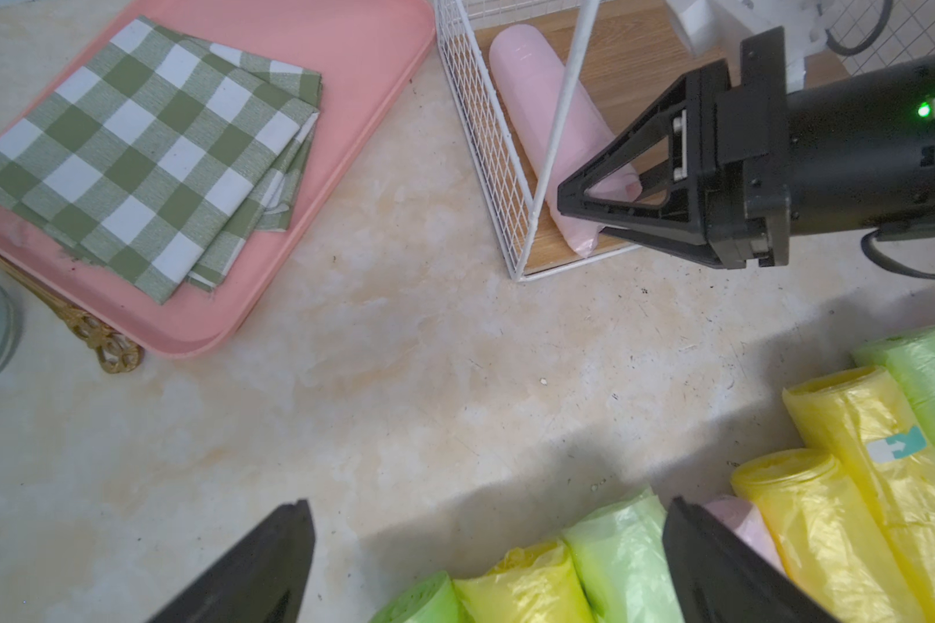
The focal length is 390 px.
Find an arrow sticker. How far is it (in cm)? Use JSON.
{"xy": [896, 444], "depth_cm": 19.1}
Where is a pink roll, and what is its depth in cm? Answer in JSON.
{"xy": [528, 83], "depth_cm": 25.5}
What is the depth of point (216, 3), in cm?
31.0
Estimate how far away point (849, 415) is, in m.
0.198
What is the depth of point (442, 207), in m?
0.272
